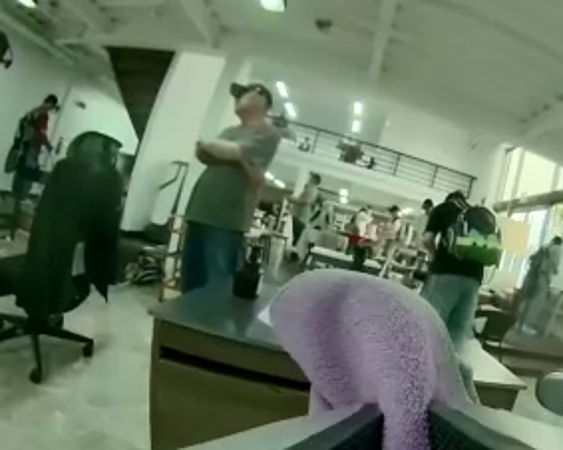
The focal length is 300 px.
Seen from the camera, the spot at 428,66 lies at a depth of 2.7 metres.
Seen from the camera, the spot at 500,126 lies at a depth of 2.9 metres.
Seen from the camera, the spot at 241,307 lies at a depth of 0.8 metres.
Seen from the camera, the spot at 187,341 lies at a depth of 0.6 metres.
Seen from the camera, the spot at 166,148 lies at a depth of 4.1 metres.
